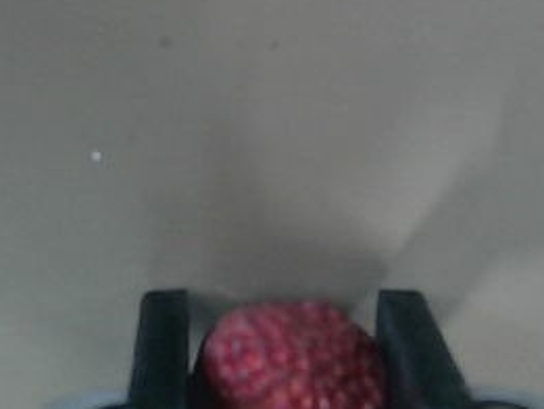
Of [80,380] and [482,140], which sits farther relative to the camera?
[80,380]

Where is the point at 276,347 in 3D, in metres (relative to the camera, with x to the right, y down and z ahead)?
(0.000, 0.020, 0.143)

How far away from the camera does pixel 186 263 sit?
0.489ft

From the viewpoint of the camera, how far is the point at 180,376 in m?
0.129

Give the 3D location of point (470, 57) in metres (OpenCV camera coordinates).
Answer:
(0.026, -0.019, 0.126)

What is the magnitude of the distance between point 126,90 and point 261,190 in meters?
0.026

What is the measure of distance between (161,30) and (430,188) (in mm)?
47

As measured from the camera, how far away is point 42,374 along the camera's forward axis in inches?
6.49

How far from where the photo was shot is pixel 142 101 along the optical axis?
4.99 inches

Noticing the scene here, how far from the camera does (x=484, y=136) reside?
13.6 centimetres

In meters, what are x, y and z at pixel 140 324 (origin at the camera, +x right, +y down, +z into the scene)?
(-0.019, 0.017, 0.143)

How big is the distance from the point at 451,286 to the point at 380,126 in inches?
1.43

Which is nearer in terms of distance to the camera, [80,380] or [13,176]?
[13,176]

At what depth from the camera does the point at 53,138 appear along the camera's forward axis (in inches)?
5.12

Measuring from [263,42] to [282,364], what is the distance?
47 millimetres

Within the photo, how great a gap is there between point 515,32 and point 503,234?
1.46 inches

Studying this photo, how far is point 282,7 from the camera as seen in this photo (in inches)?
4.68

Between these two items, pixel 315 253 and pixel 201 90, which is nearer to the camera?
pixel 201 90

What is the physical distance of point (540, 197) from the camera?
0.145 meters

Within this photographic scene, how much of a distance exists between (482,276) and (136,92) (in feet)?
0.211

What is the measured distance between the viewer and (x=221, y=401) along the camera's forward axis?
5.59 inches
